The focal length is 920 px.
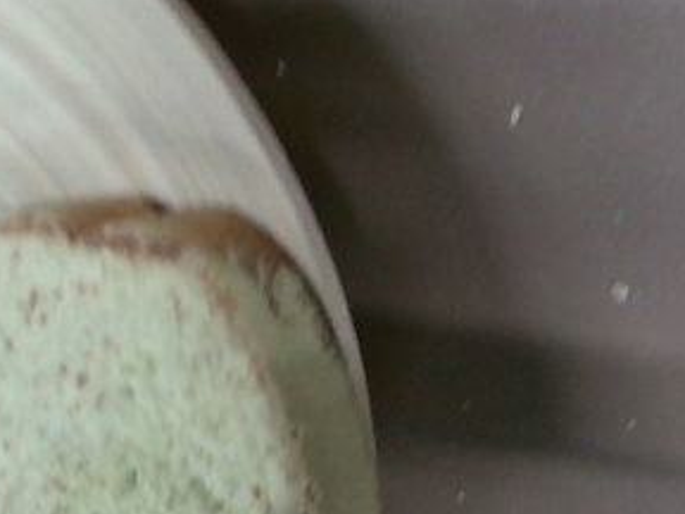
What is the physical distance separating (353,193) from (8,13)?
3.11 inches

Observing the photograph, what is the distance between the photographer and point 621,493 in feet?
0.68

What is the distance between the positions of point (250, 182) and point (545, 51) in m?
0.07

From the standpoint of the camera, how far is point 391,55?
202 millimetres

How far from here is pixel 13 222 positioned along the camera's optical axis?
0.629 ft

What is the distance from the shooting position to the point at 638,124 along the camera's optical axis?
18.7cm

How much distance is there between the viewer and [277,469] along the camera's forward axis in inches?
6.53

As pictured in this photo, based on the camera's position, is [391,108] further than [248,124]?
Yes

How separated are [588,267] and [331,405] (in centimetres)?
6.7

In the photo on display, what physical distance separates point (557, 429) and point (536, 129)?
7.0cm

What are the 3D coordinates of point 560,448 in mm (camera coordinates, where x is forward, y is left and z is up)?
(211, -51, -45)

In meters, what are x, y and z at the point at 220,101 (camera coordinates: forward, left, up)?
(0.175, 0.022, 0.029)

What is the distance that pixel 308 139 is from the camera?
0.21 m

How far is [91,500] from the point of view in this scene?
0.20 meters

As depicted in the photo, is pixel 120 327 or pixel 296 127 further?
pixel 296 127

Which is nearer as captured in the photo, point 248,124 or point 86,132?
point 248,124

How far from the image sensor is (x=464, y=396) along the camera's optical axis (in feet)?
0.71

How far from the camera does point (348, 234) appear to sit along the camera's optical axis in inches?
8.50

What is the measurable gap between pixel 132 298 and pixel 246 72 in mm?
65

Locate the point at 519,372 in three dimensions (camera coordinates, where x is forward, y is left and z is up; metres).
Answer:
(0.210, -0.041, -0.027)

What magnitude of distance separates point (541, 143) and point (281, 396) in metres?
0.08
